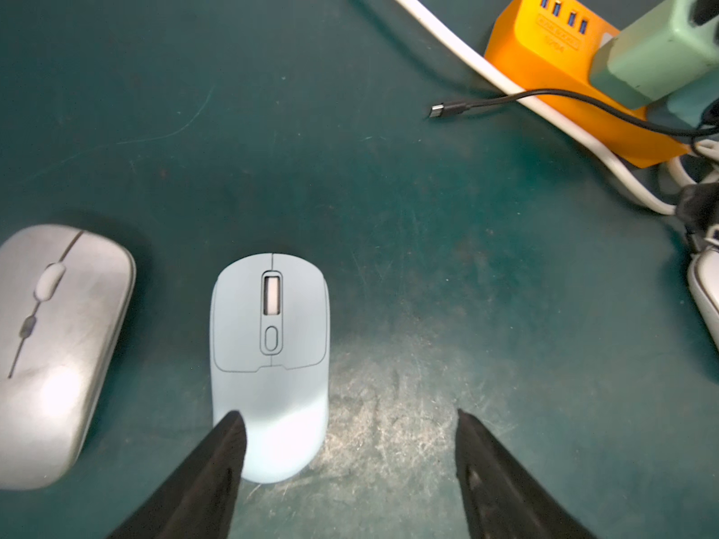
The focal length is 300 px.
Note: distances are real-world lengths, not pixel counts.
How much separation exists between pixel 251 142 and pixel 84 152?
8.5cm

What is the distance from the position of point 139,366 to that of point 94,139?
0.374 ft

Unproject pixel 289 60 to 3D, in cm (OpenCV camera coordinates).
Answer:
(-4.3, -12.0, 18.0)

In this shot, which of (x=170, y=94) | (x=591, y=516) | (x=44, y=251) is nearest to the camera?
(x=44, y=251)

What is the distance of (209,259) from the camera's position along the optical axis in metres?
0.163

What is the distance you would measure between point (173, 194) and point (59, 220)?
0.179 feet

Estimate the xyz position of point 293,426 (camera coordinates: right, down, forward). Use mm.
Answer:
(-30, 67, 138)

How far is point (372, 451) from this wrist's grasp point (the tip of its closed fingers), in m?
0.098

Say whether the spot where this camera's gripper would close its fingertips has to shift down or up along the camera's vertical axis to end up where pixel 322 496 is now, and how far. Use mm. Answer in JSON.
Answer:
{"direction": "down", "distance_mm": 70}

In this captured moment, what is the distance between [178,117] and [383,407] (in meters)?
0.195

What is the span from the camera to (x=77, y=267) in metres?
0.129

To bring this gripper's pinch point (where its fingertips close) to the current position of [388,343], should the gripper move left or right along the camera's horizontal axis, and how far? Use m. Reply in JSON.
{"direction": "right", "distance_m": 0.021}

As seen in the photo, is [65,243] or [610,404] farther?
[610,404]

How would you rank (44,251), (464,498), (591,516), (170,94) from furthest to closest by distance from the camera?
(591,516)
(170,94)
(44,251)
(464,498)

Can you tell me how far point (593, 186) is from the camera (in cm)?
23.1

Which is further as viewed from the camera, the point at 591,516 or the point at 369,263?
the point at 591,516

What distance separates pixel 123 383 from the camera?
0.491ft

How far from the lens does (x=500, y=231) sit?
209 mm

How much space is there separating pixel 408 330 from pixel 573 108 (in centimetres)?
18.6

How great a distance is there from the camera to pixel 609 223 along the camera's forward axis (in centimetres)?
23.2

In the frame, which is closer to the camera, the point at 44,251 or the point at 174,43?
the point at 44,251

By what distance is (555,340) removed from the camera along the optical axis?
0.704ft

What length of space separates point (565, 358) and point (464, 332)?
7.9 centimetres

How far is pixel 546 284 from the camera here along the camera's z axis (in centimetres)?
21.6

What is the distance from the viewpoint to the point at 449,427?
0.628ft

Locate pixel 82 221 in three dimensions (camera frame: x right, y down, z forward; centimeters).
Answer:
(-14.3, -2.3, 14.9)

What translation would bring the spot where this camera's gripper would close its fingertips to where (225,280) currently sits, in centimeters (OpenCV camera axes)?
(-6.3, -4.3, 5.0)
